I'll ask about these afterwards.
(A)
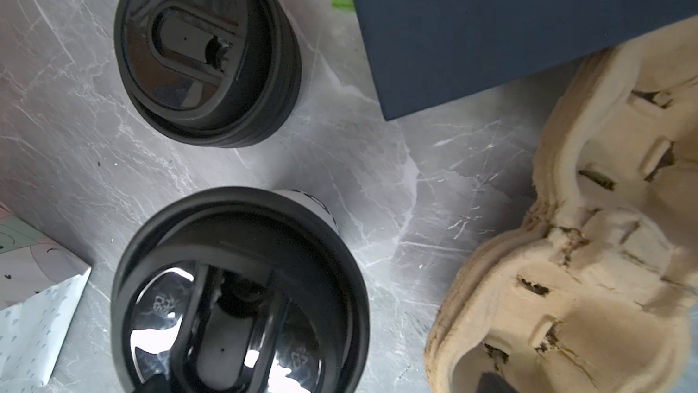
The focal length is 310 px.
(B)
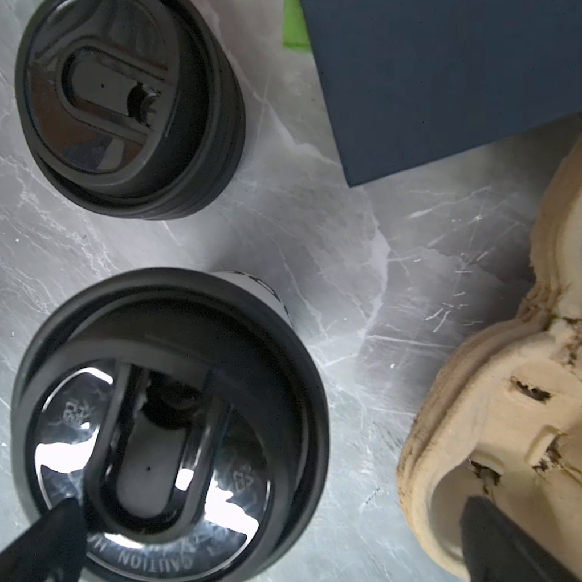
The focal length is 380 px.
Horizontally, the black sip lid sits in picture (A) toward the left.
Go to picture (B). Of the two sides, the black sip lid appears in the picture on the left.
